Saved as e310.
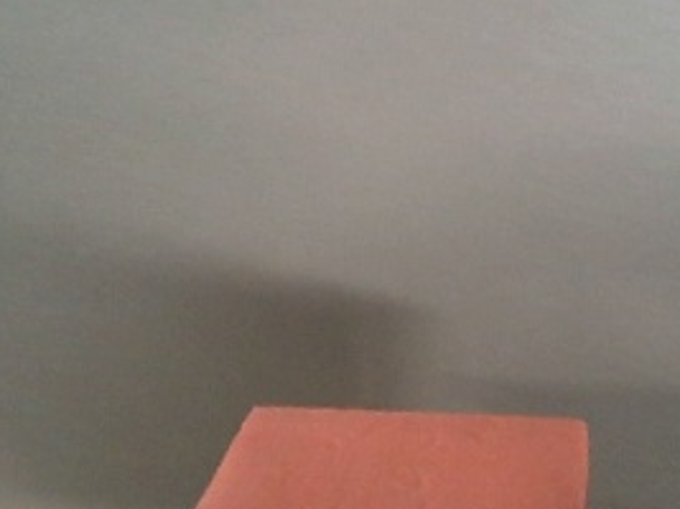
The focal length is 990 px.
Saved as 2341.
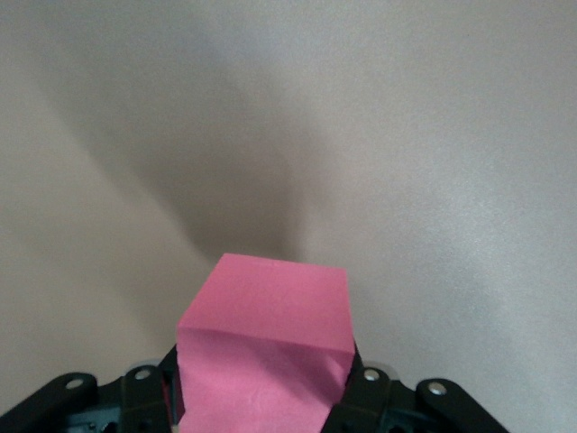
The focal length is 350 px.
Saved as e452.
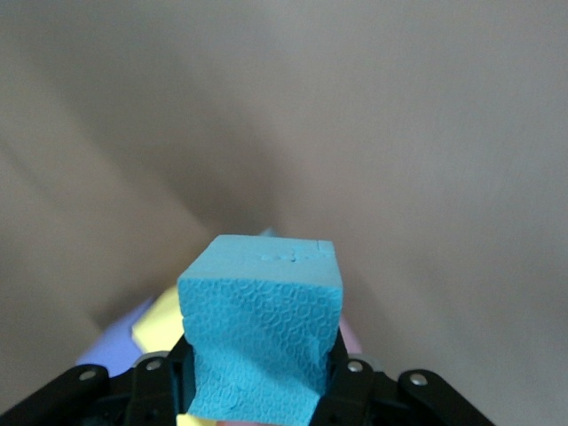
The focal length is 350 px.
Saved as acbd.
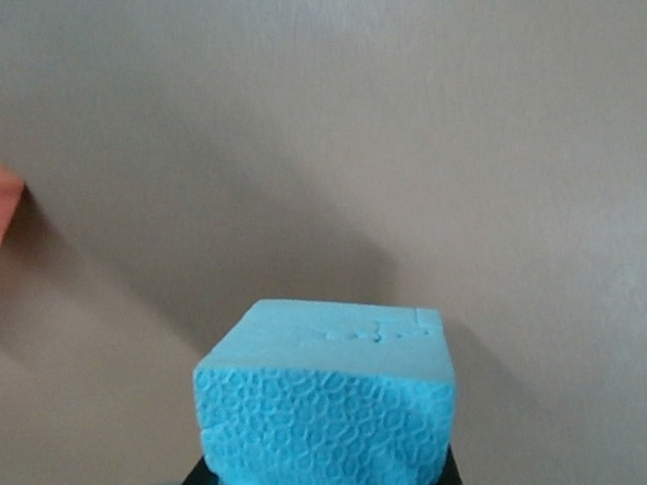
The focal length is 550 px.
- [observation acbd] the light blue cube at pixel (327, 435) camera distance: 119mm
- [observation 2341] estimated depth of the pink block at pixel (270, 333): 117mm
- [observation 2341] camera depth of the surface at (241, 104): 201mm
